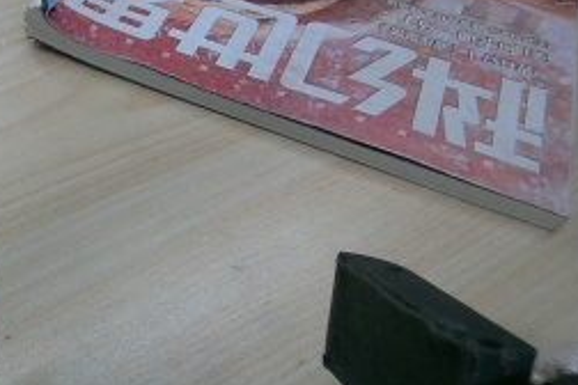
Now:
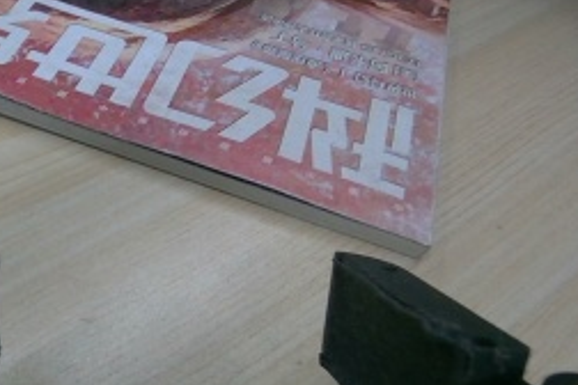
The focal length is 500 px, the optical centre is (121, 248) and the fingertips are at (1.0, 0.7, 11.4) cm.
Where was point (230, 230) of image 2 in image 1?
[365, 196]
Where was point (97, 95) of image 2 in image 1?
[236, 69]
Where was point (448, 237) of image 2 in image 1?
out of view
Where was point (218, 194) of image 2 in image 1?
[351, 164]
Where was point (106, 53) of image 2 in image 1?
[241, 32]
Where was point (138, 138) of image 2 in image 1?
[278, 109]
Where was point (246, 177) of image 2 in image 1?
[383, 147]
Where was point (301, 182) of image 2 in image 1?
[436, 153]
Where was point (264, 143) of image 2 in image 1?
[398, 117]
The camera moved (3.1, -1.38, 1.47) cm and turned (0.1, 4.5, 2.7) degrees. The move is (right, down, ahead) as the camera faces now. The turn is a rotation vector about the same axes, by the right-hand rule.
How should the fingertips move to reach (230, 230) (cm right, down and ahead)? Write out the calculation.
In image 1: (365, 196)
Lens distortion: small
Without the rotation = (365, 196) rotated by (-0.1, -4.5, -2.7) degrees = (315, 188)
Parallax in x = 315 − 230 = 85 px
Pixels from centre = 315 − 121 = 194 px
Depth = (focal length × move right − pixels from centre × move ahead) ÷ parallax = (500 × 3.1 − 194 × 1.47) ÷ 85 = (1550 − 285.18) ÷ 85 = 1264.82 ÷ 85 = 14.9 cm
Right of the camera = (x − centre x) × depth ÷ focal length = (230 − 121) × 14.9 ÷ 500 = 3.2 cm
Down from the camera = (y − centre y) × depth ÷ focal length = (230 − 248) × 14.9 ÷ 500 = -0.5 cm
Offset = (right, down, depth) − fingertips = (3.2, -0.5, 14.9) − (1.0, 0.7, 11.4) = (2.2, -1.2, 3.5) cm
Is that point where the fingertips would close? no
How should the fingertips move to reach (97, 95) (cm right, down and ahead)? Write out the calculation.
In image 1: (236, 69)
Lens distortion: small
Without the rotation = (236, 69) rotated by (-0.1, -4.5, -2.7) degrees = (187, 68)
Parallax in x = 187 − 97 = 90 px
Pixels from centre = 187 − 121 = 66 px
Depth = (focal length × move right − pixels from centre × move ahead) ÷ parallax = (500 × 3.1 − 66 × 1.47) ÷ 90 = (1550 − 97.02) ÷ 90 = 1452.98 ÷ 90 = 16.1 cm
Right of the camera = (x − centre x) × depth ÷ focal length = (97 − 121) × 16.1 ÷ 500 = -0.8 cm
Down from the camera = (y − centre y) × depth ÷ focal length = (95 − 248) × 16.1 ÷ 500 = -4.9 cm
Offset = (right, down, depth) − fingertips = (-0.8, -4.9, 16.1) − (1.0, 0.7, 11.4) = (-1.8, -5.6, 4.7) cm
Is that point where the fingertips would close? no
